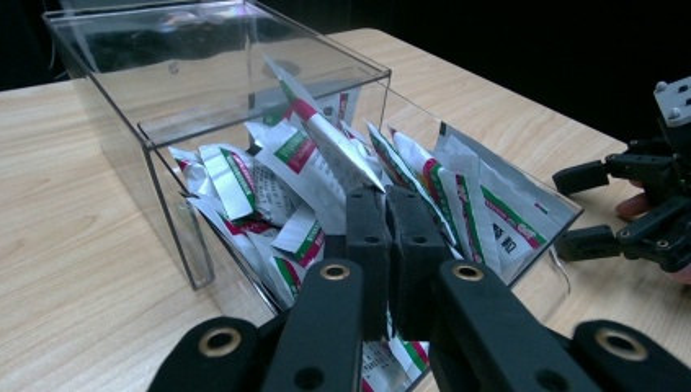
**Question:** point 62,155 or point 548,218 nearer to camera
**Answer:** Point 548,218 is closer.

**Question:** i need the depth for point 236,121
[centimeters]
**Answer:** 17.2 cm, roughly.

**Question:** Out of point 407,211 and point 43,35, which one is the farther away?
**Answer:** That's point 43,35.

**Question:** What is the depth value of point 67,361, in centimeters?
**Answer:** About 18.5 cm from the camera.

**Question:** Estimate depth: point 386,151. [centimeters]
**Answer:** It's 16.7 cm away.

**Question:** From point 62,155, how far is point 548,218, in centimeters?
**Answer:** Close to 36.5 cm.

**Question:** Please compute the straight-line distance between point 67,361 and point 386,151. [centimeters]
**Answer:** They're about 19.9 cm apart.

